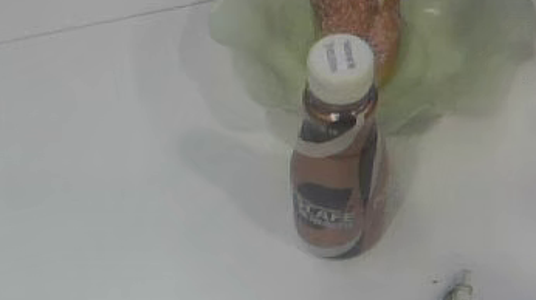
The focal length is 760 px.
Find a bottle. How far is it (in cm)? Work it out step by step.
Location: (338, 158)
Endpoints: (296, 146), (383, 146)
Span in the image = 383 - 296 = 87 px
True span ≈ 4.6 cm
Depth = focal length × true span / span in the image = 760 × 4.6 / 87 = 40.2 cm
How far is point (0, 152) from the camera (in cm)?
55.3
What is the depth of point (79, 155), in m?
0.546
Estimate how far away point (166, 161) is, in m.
0.537
